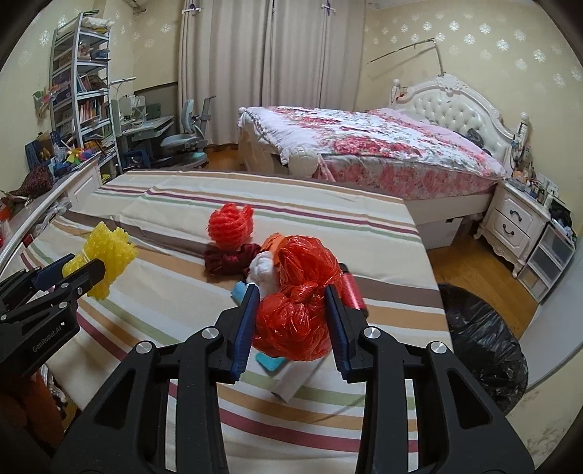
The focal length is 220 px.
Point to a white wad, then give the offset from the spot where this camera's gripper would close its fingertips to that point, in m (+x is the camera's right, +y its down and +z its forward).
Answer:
[262, 268], offset (-0.029, -0.005, 0.079)

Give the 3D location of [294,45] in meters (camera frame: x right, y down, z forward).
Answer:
(0.022, -2.432, 2.117)

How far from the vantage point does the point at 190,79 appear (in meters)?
2.036

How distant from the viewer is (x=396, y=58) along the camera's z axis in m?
2.072

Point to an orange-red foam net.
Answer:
[230,226]

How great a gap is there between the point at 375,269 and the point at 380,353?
209mm

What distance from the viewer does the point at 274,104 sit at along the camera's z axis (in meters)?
2.556

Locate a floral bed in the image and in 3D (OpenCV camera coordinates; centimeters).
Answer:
[364,153], at (26.3, -29.6, 75.1)

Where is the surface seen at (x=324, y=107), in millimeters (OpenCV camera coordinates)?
(442, -1791, 2765)

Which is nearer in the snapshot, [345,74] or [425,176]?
[425,176]

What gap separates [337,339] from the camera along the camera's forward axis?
0.264 feet

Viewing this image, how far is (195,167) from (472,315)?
2398 mm

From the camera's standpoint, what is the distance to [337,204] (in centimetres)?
38.8

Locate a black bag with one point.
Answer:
(481, 339)

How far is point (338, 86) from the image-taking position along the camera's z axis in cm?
262.5

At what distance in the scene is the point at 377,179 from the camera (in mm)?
812

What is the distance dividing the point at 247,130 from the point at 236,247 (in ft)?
5.056

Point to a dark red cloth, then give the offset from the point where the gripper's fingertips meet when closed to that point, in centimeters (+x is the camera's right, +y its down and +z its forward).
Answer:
(226, 261), offset (-7.3, -0.8, 10.9)

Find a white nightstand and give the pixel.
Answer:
(517,222)

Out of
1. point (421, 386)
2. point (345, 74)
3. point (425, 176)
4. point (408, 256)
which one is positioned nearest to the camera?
point (421, 386)

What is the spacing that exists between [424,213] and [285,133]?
31.94 inches

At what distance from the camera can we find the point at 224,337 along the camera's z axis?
7.6cm

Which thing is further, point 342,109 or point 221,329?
point 342,109
